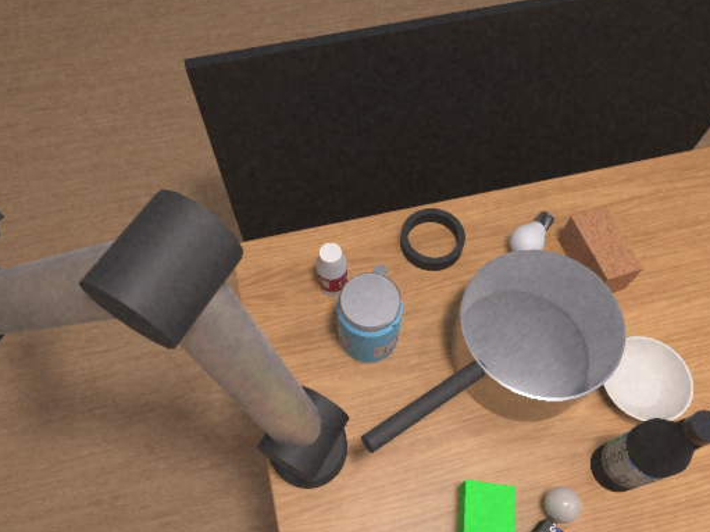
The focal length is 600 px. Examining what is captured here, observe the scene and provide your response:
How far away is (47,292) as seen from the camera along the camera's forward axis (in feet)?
1.490

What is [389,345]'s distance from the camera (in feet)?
2.601

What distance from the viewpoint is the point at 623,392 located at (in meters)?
0.807

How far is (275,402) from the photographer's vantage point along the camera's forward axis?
56.0cm

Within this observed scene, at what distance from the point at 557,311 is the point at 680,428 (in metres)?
0.296

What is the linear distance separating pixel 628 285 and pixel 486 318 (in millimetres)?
221

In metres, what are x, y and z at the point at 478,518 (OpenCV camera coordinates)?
(0.143, 0.292, 0.689)

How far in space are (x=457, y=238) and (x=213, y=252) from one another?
0.561 metres

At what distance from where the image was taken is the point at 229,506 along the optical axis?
1432 millimetres

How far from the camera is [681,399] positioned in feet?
2.569

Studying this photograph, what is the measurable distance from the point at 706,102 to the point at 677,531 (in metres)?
0.983

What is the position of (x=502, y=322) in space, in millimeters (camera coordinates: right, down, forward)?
(210, 81, 855)

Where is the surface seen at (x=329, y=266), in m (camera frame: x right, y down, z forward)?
(-0.033, 0.000, 0.808)

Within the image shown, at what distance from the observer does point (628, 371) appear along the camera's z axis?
0.820m

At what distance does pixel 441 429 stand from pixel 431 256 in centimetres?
26.1

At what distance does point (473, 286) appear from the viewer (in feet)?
2.599

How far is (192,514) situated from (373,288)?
0.973 m

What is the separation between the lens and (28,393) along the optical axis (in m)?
1.564
